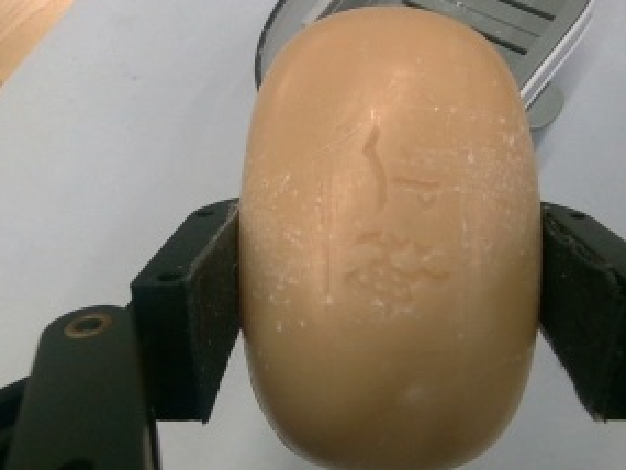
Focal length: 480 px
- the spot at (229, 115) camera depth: 23 centimetres
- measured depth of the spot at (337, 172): 8 centimetres
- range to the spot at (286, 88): 9 centimetres
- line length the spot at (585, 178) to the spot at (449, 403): 15 centimetres
